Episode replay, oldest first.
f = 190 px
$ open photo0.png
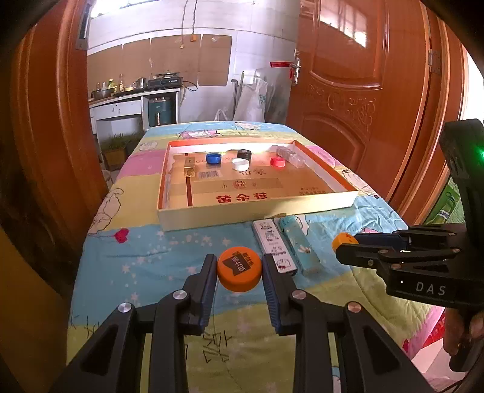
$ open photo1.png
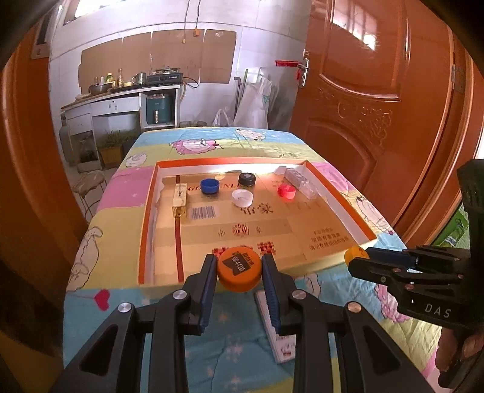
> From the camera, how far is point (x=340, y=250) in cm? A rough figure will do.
About 23 centimetres
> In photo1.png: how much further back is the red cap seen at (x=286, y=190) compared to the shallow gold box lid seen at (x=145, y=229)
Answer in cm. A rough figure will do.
About 11 centimetres
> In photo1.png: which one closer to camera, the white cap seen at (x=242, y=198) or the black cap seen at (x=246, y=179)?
The white cap
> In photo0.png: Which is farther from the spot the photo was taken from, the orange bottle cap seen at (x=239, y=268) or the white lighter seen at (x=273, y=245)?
The white lighter
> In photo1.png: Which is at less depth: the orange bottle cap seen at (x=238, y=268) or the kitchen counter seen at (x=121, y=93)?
The orange bottle cap
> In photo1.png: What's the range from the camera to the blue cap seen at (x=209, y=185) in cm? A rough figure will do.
About 29 centimetres
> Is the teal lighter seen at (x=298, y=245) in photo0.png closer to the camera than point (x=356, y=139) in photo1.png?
Yes
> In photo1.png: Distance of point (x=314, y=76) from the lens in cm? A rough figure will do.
About 73 centimetres
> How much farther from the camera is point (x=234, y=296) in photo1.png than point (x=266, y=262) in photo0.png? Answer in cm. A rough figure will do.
6 centimetres
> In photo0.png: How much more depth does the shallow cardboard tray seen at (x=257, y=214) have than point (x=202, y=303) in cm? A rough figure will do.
About 16 centimetres
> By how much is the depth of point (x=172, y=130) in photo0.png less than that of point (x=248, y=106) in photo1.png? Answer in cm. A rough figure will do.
81 centimetres
